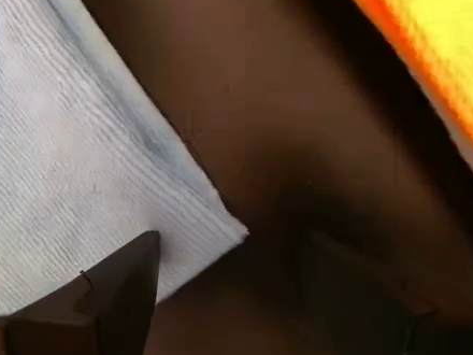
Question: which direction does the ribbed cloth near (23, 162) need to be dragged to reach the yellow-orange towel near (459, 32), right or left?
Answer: right

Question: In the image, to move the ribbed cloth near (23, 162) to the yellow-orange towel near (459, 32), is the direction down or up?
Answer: up

